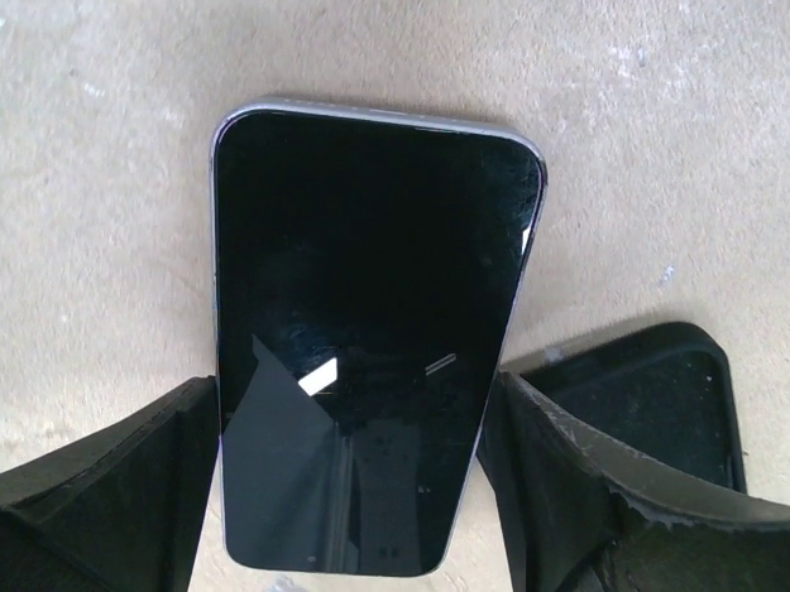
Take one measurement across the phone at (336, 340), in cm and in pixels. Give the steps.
Actual span ≈ 7.2 cm
Endpoints: (216, 328), (499, 358)
Apparent span = √((499 - 216)² + (358 - 328)²) = 285 px
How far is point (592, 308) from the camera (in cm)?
14.8
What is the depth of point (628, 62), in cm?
11.3
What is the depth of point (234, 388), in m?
0.143
